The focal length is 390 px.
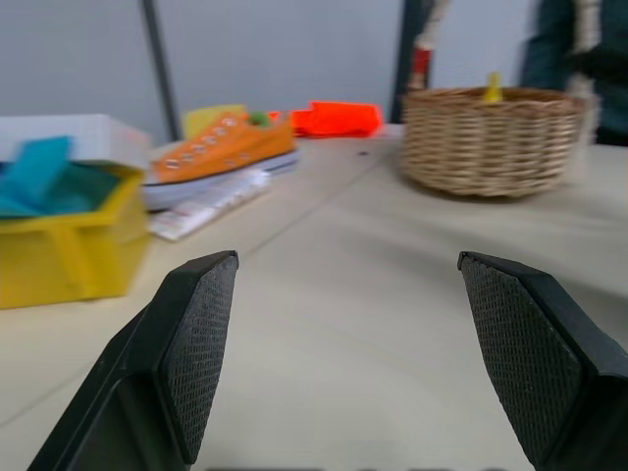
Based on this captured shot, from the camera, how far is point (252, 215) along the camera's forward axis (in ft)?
1.439

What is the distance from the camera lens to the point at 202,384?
0.074 meters

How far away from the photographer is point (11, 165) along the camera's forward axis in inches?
10.83

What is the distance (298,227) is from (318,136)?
0.380m

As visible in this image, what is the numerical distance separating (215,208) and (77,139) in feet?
0.547

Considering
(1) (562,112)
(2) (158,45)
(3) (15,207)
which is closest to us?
(3) (15,207)

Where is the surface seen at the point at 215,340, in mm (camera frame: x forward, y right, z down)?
(83, -21, 22)

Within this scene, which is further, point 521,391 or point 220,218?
point 220,218

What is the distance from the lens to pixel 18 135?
0.291m

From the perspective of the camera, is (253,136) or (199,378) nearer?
(199,378)

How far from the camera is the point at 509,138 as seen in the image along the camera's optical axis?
41.1cm

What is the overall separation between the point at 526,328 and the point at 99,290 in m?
0.316

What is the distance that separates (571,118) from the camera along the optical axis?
0.409 metres

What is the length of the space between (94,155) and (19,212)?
0.214 ft

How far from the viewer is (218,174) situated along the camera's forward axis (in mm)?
506

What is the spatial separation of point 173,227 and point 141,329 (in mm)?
358

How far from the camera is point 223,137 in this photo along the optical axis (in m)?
0.503

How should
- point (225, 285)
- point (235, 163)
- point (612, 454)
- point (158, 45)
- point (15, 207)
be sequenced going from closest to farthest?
1. point (612, 454)
2. point (225, 285)
3. point (15, 207)
4. point (235, 163)
5. point (158, 45)

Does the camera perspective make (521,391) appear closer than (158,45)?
Yes

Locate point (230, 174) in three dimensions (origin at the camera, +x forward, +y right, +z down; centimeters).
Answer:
(52.4, -11.5, -8.6)

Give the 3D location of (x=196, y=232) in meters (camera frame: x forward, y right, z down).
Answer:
(0.411, -0.126, -0.006)

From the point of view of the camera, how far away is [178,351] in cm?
6.3

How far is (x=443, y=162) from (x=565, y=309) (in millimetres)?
400
